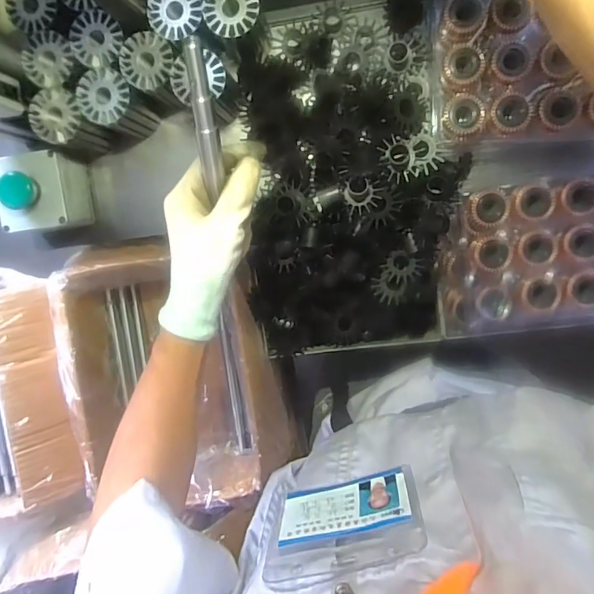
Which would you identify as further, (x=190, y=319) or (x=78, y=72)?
(x=78, y=72)

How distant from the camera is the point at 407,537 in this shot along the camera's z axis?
0.29 metres

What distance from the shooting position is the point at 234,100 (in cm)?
52.1

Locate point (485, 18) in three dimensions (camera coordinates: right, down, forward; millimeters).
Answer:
(178, -263, 442)

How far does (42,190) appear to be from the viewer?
0.51 metres

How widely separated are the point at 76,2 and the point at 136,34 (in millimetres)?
66

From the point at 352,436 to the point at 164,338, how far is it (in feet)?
0.60

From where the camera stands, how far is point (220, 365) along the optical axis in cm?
68.2

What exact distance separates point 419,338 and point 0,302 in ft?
1.68

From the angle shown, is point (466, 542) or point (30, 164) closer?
point (466, 542)

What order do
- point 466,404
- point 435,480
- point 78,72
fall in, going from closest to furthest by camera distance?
point 435,480 < point 466,404 < point 78,72

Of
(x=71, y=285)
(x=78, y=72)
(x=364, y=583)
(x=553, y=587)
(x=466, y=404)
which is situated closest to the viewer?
(x=553, y=587)

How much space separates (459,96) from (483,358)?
0.36 meters

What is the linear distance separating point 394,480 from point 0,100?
478 mm

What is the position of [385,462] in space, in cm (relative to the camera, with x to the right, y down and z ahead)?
(7.0, 13.1, 38.8)

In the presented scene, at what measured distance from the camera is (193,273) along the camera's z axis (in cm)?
38.9

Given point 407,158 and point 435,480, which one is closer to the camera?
point 435,480

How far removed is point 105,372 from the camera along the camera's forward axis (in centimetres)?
63.0

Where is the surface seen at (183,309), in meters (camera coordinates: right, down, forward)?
(-0.091, 0.010, 0.393)

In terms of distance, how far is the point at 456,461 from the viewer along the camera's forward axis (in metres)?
0.34

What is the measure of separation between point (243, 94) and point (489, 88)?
0.25 m

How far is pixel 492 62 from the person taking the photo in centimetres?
44.9

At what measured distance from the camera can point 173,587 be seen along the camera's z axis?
0.31m
